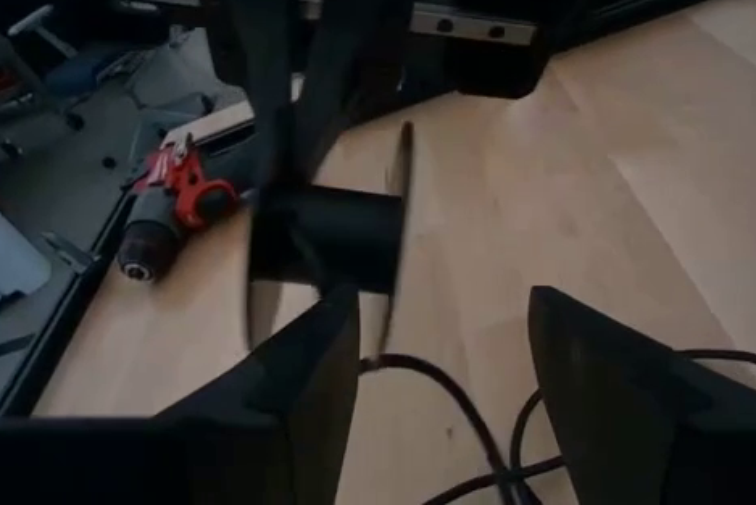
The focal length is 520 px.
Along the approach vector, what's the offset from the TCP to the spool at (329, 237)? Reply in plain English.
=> Along the tool axis, the spool at (329, 237) sits beyond the tool tip by 0.025 metres.
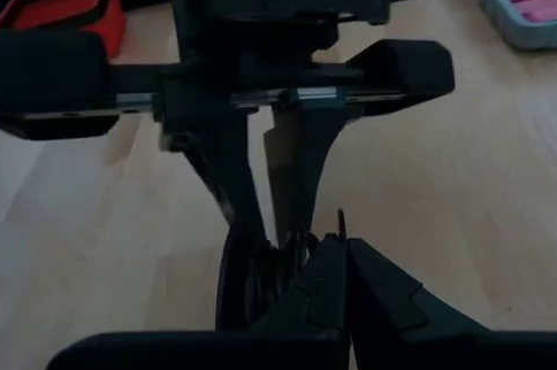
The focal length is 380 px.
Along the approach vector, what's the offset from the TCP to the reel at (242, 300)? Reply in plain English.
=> Along the tool axis, the reel at (242, 300) sits beyond the tool tip by 0.025 metres.
